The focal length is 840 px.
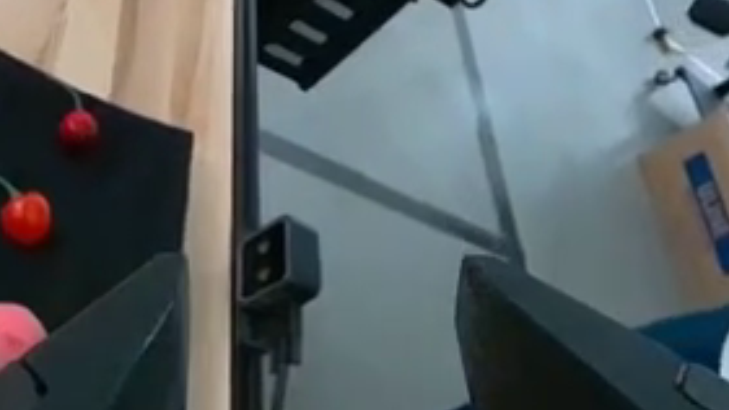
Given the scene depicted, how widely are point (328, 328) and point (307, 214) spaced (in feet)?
0.94

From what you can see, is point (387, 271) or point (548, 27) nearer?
point (387, 271)

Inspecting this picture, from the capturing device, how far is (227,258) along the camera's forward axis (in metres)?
0.53

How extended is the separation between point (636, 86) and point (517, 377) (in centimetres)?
406.4

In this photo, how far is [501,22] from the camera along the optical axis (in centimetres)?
334.2

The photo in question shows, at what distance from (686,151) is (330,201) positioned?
178.2 cm

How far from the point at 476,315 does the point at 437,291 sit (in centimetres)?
211.2

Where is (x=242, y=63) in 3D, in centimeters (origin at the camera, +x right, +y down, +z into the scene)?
(-9.4, -10.8, 63.2)

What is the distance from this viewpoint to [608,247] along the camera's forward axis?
9.737 feet

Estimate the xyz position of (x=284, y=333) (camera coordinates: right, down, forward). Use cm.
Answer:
(-4.7, 7.3, 48.3)

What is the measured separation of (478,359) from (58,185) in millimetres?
392

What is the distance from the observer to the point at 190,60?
0.59 metres

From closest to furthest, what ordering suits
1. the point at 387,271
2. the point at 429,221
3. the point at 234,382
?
the point at 234,382 < the point at 387,271 < the point at 429,221

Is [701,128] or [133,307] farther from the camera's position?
[701,128]

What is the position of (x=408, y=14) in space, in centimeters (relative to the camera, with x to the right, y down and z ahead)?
(14.1, -64.7, 285.3)

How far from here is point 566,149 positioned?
3.15 meters

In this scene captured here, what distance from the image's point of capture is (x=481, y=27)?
10.457 feet

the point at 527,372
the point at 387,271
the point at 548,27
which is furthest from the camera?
the point at 548,27

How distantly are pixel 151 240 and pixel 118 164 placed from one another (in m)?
0.05

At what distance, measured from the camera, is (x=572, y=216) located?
2893 millimetres

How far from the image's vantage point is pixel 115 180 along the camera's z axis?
471 millimetres

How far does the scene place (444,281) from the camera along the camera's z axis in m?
2.23

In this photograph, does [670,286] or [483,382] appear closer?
[483,382]
